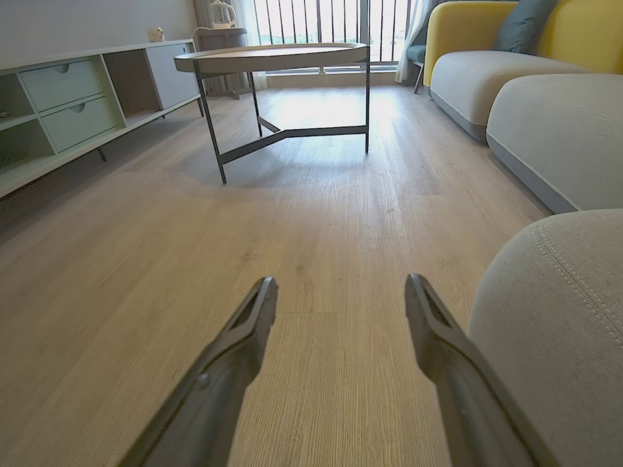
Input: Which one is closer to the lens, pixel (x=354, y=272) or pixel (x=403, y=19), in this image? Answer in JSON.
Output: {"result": "pixel (x=354, y=272)"}
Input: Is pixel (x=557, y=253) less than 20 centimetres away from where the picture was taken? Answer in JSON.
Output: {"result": false}
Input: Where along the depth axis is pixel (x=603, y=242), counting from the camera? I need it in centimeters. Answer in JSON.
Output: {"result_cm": 28.4}
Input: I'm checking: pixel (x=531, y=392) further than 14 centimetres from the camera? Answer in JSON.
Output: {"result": true}
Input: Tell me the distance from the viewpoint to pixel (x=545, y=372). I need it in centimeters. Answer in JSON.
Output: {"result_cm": 26.3}
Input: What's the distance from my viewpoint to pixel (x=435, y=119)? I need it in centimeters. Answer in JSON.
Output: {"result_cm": 197.2}
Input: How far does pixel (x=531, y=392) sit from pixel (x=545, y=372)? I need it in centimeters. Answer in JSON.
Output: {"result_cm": 2.7}
